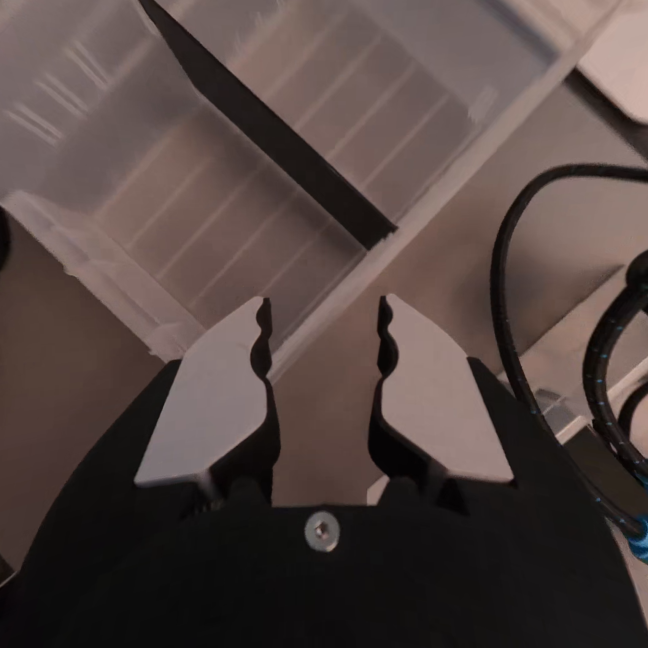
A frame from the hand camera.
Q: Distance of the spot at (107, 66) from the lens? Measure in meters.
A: 0.179 m or so.
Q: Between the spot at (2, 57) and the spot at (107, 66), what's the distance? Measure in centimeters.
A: Somewhere around 4.7 cm.
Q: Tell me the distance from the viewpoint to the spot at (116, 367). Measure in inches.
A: 9.7 in from the camera.
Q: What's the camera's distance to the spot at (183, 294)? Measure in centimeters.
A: It's roughly 24.2 cm from the lens.
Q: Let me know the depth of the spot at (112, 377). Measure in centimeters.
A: Somewhere near 24.7 cm.
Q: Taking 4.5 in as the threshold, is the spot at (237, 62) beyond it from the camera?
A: Yes.
